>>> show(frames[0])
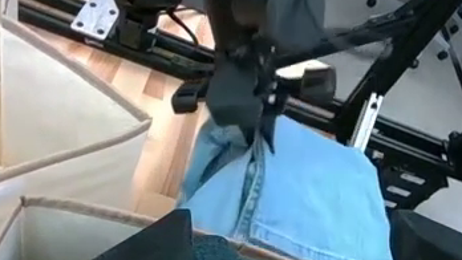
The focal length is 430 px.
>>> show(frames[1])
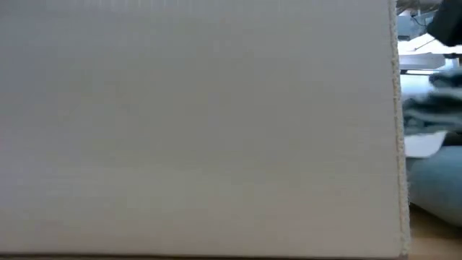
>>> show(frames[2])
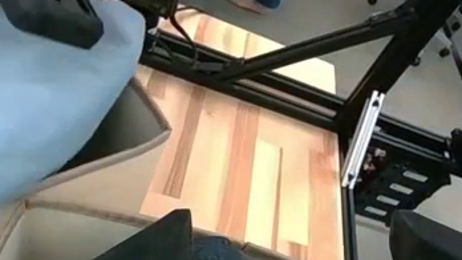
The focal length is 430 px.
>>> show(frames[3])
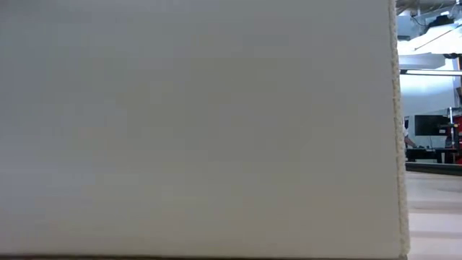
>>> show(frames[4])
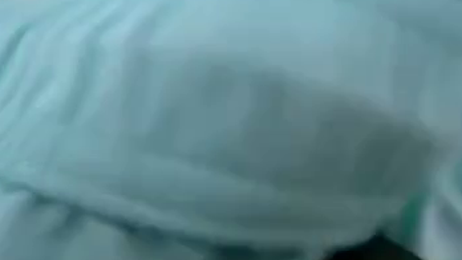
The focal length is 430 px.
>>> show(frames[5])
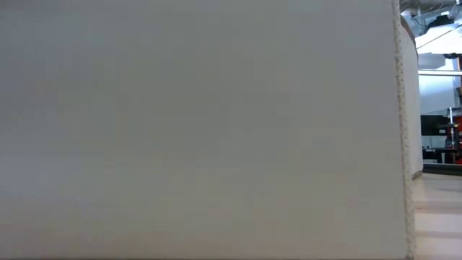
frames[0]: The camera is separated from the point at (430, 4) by 53 cm.
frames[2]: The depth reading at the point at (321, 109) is 69 cm.
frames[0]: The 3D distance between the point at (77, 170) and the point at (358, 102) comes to 45 cm.
